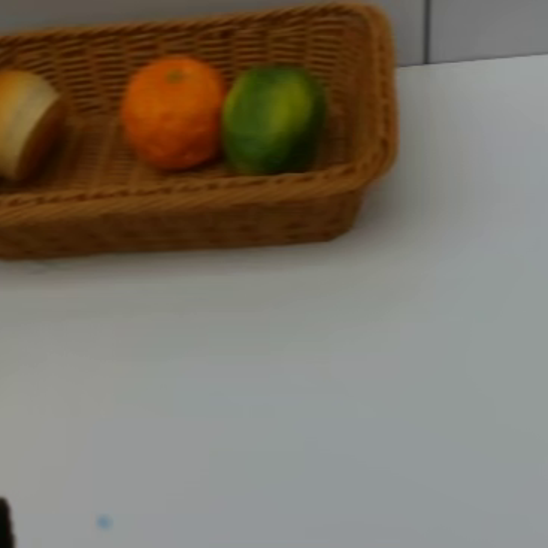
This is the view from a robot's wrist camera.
What is wider in real life, the tan basket @ (97, 200) or the round fruit @ (173, 97)?
A) the round fruit
B) the tan basket
B

quick one: in the image, would the tan basket @ (97, 200) go down or up to get to the round fruit @ (173, 97)?
A) up
B) down
A

Without touching the camera, which way should the tan basket @ (97, 200) be moved sideways so that it's centred horizontally in the frame?
A) left
B) right
B

Must the round fruit @ (173, 97) go left or right to be in the horizontal centre of the picture?
A) left
B) right
B

